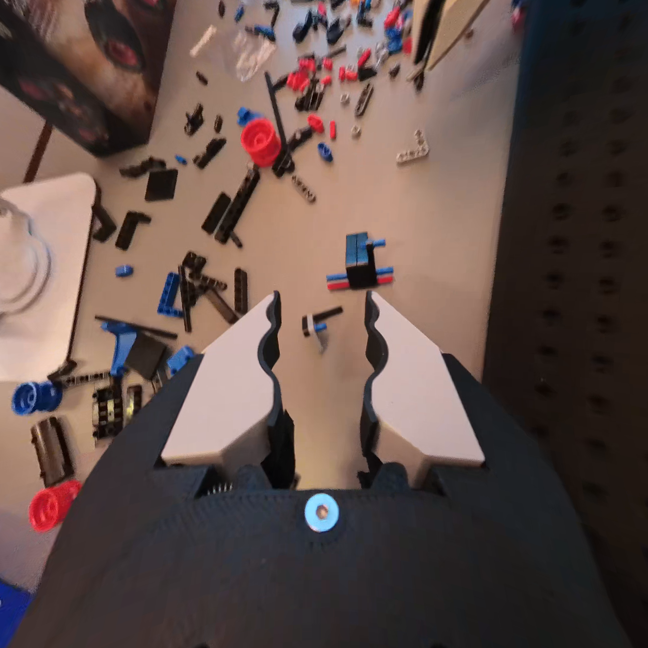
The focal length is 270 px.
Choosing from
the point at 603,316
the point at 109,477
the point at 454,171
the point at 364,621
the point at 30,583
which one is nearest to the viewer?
the point at 364,621

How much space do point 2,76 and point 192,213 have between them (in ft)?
0.56

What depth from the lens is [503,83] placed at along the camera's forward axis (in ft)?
0.67

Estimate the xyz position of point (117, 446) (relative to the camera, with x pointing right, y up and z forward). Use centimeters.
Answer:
(-4.9, -2.9, 6.4)

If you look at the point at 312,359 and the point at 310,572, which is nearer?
the point at 310,572

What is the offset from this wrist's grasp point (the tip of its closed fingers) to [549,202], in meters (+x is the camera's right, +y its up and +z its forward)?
(0.135, 0.057, 0.011)

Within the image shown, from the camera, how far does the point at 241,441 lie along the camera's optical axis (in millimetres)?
65

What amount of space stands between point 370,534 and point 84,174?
1.380 feet

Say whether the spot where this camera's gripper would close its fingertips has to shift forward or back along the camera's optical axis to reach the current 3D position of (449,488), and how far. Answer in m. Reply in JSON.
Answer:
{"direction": "back", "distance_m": 0.095}

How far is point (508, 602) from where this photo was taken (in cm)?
4.0

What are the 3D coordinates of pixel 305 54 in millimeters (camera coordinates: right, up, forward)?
(-17, 247, 249)

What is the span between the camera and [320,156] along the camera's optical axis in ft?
0.76

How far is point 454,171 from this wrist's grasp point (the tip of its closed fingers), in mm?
145

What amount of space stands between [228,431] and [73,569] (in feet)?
0.10

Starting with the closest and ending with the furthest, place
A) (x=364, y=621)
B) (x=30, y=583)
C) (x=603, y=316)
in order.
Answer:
(x=364, y=621) → (x=603, y=316) → (x=30, y=583)

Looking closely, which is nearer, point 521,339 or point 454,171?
point 521,339

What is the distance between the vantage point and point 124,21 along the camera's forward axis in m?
0.26

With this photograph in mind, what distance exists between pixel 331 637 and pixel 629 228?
223 mm

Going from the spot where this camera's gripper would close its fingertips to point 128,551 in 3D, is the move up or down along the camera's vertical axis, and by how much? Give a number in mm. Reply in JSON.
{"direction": "down", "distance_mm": 53}

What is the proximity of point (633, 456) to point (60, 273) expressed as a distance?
1.516ft

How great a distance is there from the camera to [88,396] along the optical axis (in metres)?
0.25

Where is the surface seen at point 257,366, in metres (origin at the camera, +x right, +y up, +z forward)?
(-0.021, -0.013, 0.087)

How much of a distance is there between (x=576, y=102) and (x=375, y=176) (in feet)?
0.41

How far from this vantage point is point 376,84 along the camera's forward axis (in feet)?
0.76

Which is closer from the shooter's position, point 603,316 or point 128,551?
point 128,551

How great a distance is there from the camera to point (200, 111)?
0.27m

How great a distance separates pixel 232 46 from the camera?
28.0cm
